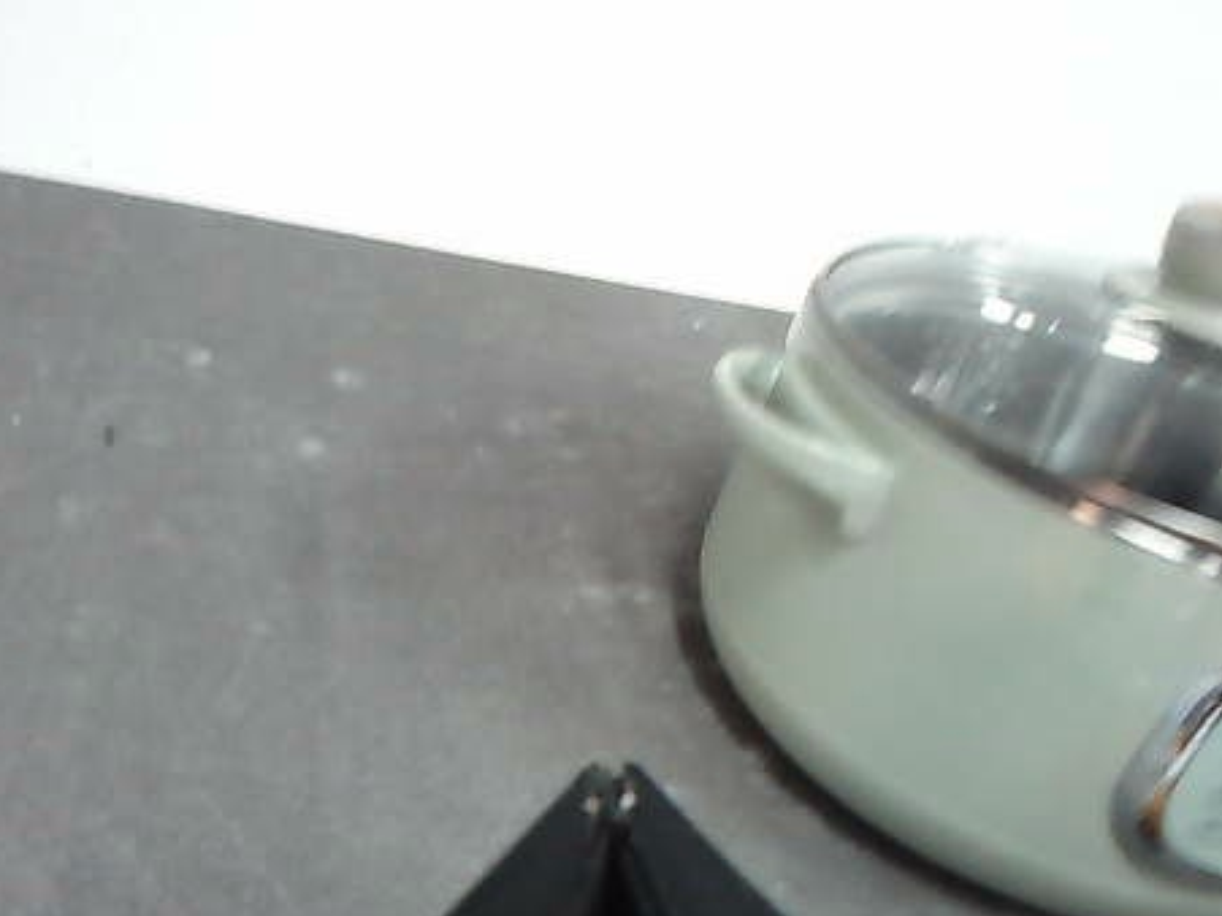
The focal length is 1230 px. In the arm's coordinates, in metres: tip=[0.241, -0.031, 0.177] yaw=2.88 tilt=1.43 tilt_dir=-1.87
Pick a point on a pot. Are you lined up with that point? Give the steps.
Pot: pixel (998, 668)
Spot straight below the gripper: below the picture
Offset right in the picture ≈ 0.127 m
Offset up in the picture ≈ 0.174 m
Picture right, in the arm's axes = (cos(yaw), sin(yaw)) = (cos(2.88), sin(2.88)) = (-0.966, 0.259)
Picture up, in the arm's axes = (-sin(yaw), cos(yaw)) = (-0.259, -0.966)
Move = offset right · picture right + offset up · picture up = 0.127 · (-0.966, 0.259) + 0.174 · (-0.259, -0.966) = (-0.168, -0.135) m
Goal = tip + move = (0.241, -0.031) + (-0.168, -0.135) = (0.073, -0.166) m
Distance to move = √((-0.168)² + (-0.135)²) = 0.216 m
Lined up (within 0.02 m)? 0.216 ≥ 0.02, so no
